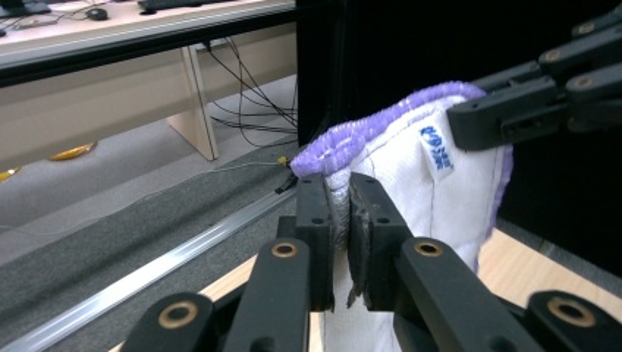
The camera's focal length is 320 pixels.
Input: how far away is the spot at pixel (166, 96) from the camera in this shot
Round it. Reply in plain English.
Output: The camera sees the spot at pixel (166, 96) at a depth of 54 in.
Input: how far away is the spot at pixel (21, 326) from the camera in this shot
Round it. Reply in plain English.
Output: The camera sees the spot at pixel (21, 326) at a depth of 40 in.
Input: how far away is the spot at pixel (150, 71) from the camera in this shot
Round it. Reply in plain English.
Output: The camera sees the spot at pixel (150, 71) at a depth of 51 in.
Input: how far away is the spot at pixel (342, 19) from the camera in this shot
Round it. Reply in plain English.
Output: The camera sees the spot at pixel (342, 19) at a depth of 47 in.
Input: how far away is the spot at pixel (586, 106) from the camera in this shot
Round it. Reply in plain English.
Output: The camera sees the spot at pixel (586, 106) at a depth of 4 in.
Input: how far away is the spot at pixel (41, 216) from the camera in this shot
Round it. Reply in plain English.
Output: The camera sees the spot at pixel (41, 216) at a depth of 54 in.
